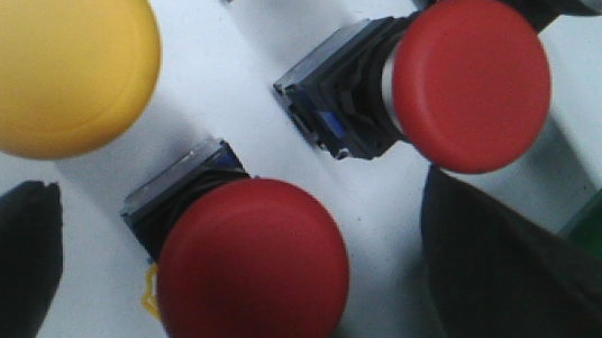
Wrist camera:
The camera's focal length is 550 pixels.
Please give the horizontal and the vertical move that line up the jaws with the yellow button at pixel [44, 42].
Answer: Left 3.3 cm and up 4.6 cm.
distance camera the yellow button at pixel [44, 42]
Answer: 9.4 cm.
